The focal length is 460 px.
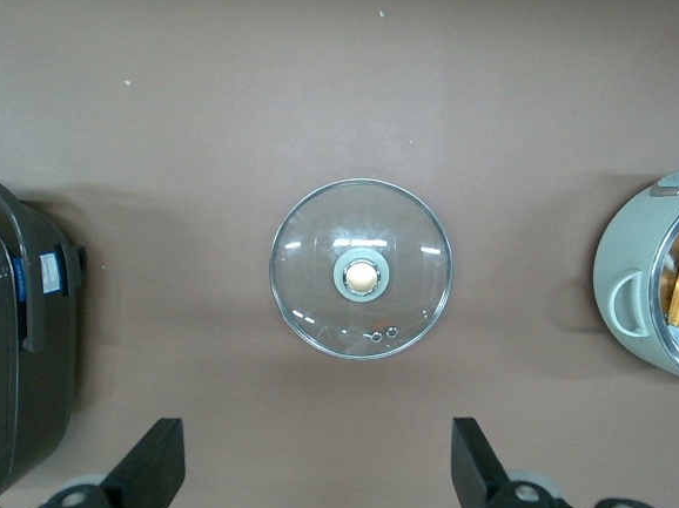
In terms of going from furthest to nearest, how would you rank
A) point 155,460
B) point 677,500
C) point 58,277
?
1. point 677,500
2. point 58,277
3. point 155,460

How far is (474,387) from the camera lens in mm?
608

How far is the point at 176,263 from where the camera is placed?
0.611 meters

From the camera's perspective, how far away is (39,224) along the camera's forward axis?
529 millimetres

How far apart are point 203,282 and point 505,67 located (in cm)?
48.1

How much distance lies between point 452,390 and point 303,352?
20.8 cm

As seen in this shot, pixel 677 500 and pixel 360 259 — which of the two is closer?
pixel 360 259

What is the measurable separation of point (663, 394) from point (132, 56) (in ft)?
2.733

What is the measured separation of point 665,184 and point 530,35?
0.244 m

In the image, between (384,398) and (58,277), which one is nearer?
(58,277)

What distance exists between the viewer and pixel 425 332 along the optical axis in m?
0.598

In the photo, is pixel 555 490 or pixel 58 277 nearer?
pixel 58 277

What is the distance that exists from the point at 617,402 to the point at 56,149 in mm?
822

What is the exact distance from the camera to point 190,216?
0.605 m

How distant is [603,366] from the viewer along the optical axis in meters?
0.599

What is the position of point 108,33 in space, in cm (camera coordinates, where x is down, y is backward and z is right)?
(-28.5, -58.8, -29.7)

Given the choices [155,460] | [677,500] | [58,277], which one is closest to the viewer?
[155,460]

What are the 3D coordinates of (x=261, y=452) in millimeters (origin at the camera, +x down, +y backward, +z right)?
(275, -627, -108)

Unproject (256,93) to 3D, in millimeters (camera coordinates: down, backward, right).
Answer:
(-207, -588, -106)

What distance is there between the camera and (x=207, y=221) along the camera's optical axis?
1.983 ft

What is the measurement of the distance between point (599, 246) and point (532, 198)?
10.2 centimetres

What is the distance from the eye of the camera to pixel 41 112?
0.600 metres

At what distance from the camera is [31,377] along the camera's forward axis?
1.630 ft
